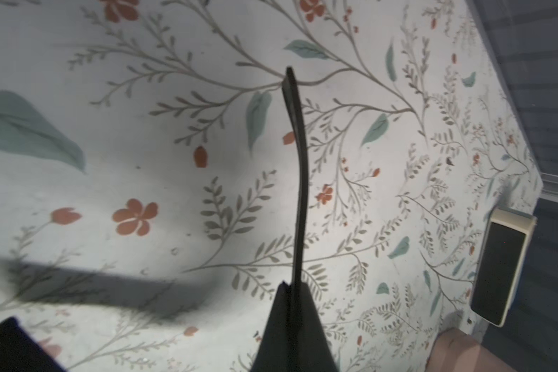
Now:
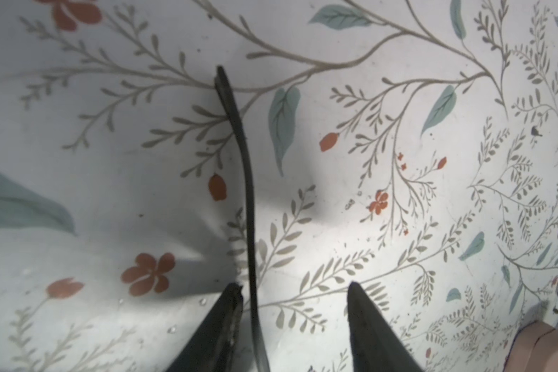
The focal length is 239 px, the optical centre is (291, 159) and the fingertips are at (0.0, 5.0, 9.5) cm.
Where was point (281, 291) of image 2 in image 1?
[240, 255]
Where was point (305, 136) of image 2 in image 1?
[272, 130]
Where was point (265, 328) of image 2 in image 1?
[221, 286]
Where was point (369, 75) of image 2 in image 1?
[324, 94]
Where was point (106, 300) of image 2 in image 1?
[96, 233]
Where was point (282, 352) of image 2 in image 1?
[234, 312]
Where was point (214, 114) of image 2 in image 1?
[206, 100]
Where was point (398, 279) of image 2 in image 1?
[337, 264]
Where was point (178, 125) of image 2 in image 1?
[178, 103]
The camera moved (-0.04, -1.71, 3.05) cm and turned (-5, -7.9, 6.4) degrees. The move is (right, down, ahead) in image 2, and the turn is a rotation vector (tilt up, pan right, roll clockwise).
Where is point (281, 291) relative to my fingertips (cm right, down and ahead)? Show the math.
Same point in image 1: (240, 255)
Lens distortion: small
With the camera's turn undone = (240, 255) rotated by (5, 7.9, -6.4) degrees = (284, 233)
Shift in y = 233 − 291 = -58 px
Pixels from centre = 233 − 159 = 74 px
Depth = (focal length × move down − pixels from centre × move ahead) / shift = (239 × (-1.71) − 74 × 3.05) / (-58) = (-408.69 − 225.7) / (-58) = -634.39 / (-58) = 10.9 cm
Right of the camera ≈ -0.4 cm
Down from the camera ≈ 5.6 cm
From the fingertips = (right, down, depth) − fingertips = (-0.4, 5.6, 10.9) − (0.0, 5.0, 9.5) = (-0.4, 0.6, 1.4) cm
Would the fingertips close on that exact spot? maybe
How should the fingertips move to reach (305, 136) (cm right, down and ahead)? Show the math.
Same point in image 1: (272, 130)
Lens distortion: small
With the camera's turn undone = (272, 130) rotated by (5, 7.9, -6.4) degrees = (301, 109)
Shift in y = 109 − 136 = -27 px
Pixels from centre = 109 − 159 = -50 px
Depth = (focal length × move down − pixels from centre × move ahead) / shift = (239 × (-1.71) − (-50) × 3.05) / (-27) = (-408.69 − (-152.5)) / (-27) = -256.19 / (-27) = 9.5 cm
Right of the camera = (x − centre x) × depth / focal length = (305 − 291) × 9.5 / 239 = 0.6 cm
Down from the camera = (y − centre y) × depth / focal length = (136 − 159) × 9.5 / 239 = -0.9 cm
From the fingertips = (right, down, depth) − fingertips = (0.6, -0.9, 9.5) − (0.0, 5.0, 9.5) = (0.6, -5.9, 0.0) cm
Would the fingertips close on that exact spot? no
